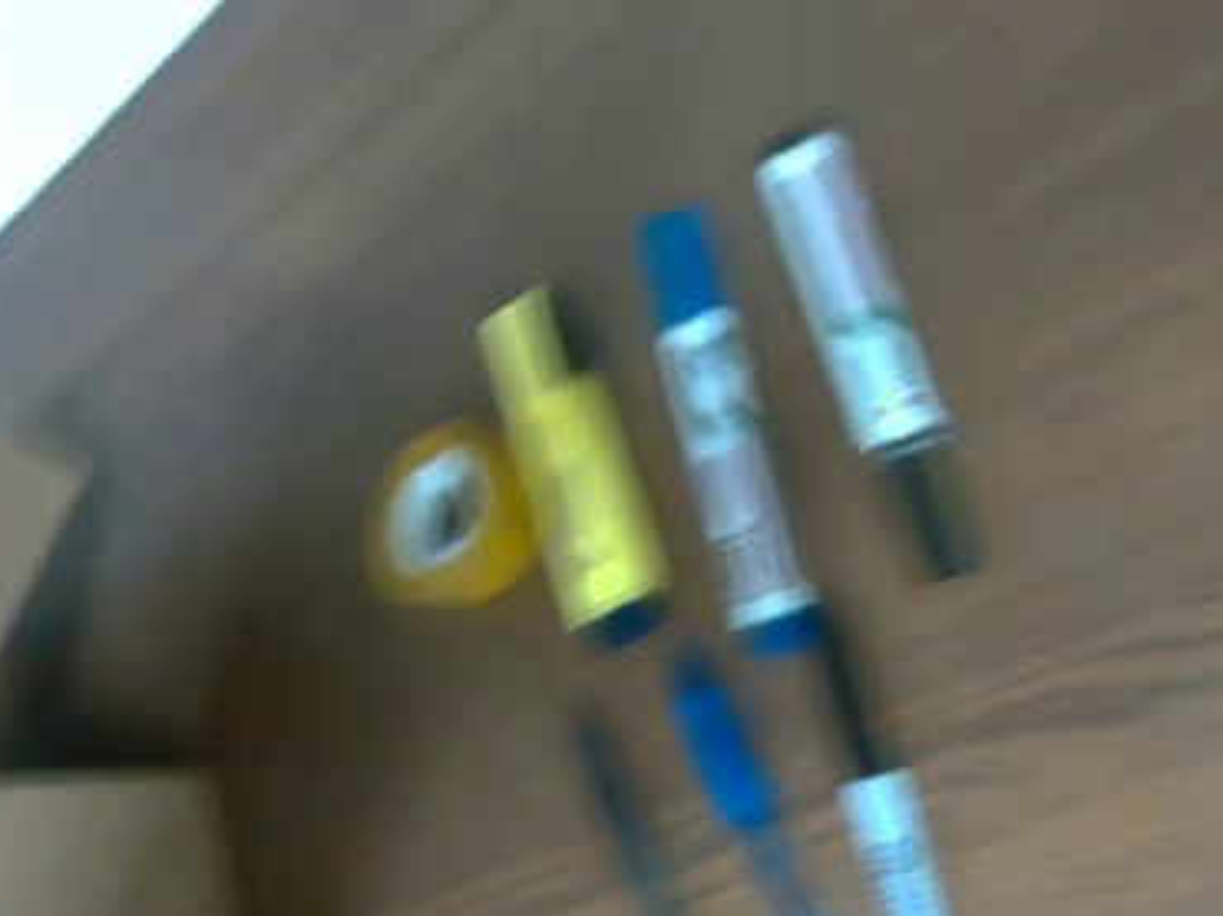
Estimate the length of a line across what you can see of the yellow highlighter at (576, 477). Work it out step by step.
Actual size ≈ 11.6 cm
Edges: (518, 302), (631, 641)
Size in the image = sqrt((631 - 518)^2 + (641 - 302)^2) = 357 px
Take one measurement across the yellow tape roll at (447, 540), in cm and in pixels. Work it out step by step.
Actual size ≈ 5.6 cm
Edges: (418, 440), (464, 602)
Size in the image = sqrt((464 - 418)^2 + (602 - 440)^2) = 168 px
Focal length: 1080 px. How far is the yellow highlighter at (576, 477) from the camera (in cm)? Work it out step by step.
Distance from the camera = focal length * actual size / size in the image = 1080 * 11.6 / 357 = 35.1 cm
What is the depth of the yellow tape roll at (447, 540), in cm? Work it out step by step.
Distance from the camera = focal length * actual size / size in the image = 1080 * 5.6 / 168 = 36.0 cm
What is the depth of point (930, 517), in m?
0.29
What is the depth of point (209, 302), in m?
0.44
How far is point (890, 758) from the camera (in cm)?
29.2
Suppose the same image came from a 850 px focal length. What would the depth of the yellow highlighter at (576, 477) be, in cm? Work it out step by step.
Distance from the camera = focal length * actual size / size in the image = 850 * 11.6 / 357 = 27.6 cm
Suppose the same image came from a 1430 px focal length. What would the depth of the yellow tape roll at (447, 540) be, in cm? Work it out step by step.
Distance from the camera = focal length * actual size / size in the image = 1430 * 5.6 / 168 = 47.7 cm
